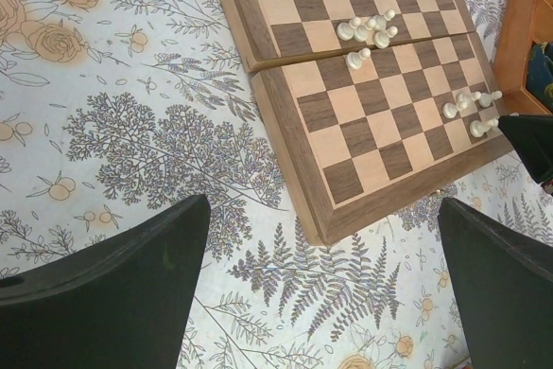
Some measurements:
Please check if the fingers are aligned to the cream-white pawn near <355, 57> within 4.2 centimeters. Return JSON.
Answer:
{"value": false}
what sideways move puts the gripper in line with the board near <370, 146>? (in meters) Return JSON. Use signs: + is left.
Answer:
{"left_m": -0.03}
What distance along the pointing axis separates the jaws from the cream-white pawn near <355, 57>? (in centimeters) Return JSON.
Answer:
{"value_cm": 22}
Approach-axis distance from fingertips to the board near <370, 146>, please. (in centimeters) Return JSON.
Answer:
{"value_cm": 15}
